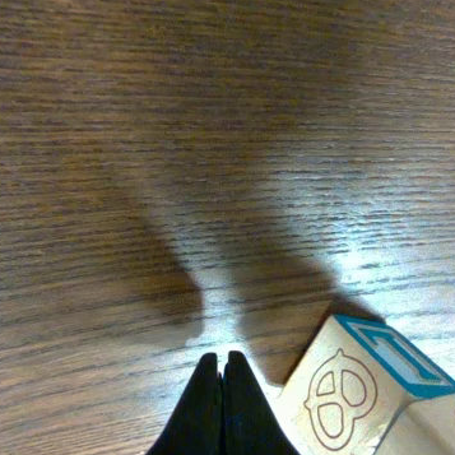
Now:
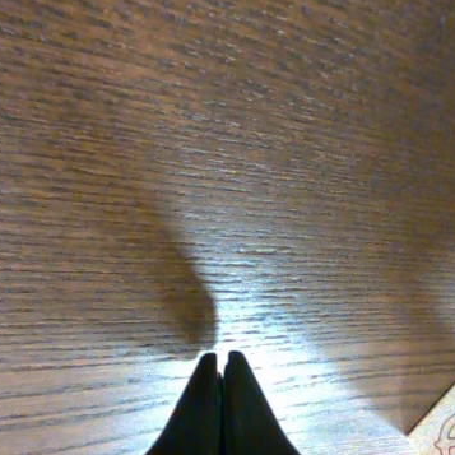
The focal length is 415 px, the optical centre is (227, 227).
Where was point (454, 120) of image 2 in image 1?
out of view
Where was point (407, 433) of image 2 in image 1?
[275, 387]
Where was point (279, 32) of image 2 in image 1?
out of view
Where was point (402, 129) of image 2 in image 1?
out of view
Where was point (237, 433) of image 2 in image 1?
on the gripper
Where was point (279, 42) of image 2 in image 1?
out of view
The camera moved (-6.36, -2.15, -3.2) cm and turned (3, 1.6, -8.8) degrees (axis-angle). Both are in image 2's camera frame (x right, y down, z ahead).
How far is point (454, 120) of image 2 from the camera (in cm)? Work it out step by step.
In image 1: out of view, so can't triangulate
Depth ≈ 9.8 cm
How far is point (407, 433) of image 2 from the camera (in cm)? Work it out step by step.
In image 1: (275, 387)
Lens distortion: small
With the camera's turn undone = (275, 387) rotated by (-3, -1.6, 8.8) degrees = (237, 417)
Parallax in x = 237 - 407 = -170 px
Pixels from centre = 237 - 227 = 10 px
Depth = (focal length * move right - pixels from centre * move ahead) / parallax = (415 * (-6.36) - 10 * (-3.2)) / (-170) = (-2639.4 - (-32)) / (-170) = -2607.4 / (-170) = 15.3 cm
